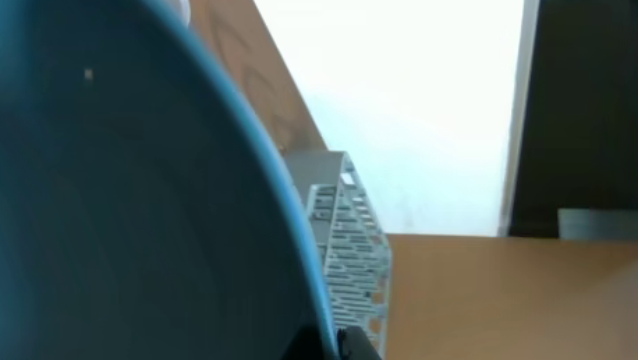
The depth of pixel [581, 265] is 112.6 centimeters.
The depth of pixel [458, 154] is 89.5 centimeters.
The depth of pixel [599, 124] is 124.8 centimeters.
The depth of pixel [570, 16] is 145.7 centimeters.
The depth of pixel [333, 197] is 68.3 centimeters.
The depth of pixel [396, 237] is 129.2 centimeters.
